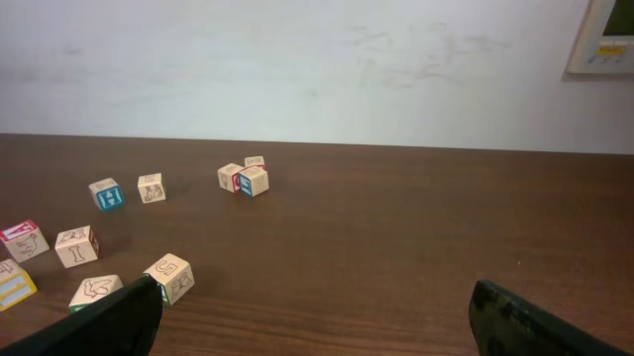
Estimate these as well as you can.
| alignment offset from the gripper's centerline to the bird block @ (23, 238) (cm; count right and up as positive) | -31.8, -13.4 |
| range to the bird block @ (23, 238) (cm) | 34.6 |
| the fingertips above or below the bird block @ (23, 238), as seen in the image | below |
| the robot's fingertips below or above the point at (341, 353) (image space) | above |
